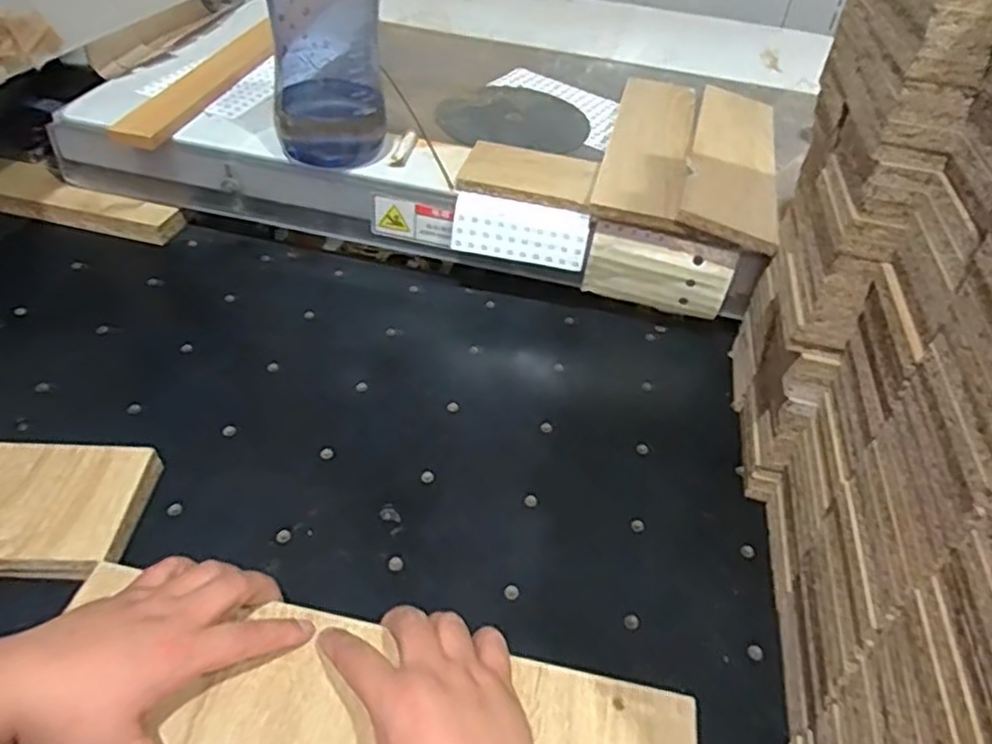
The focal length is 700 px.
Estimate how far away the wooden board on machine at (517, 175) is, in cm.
71.7
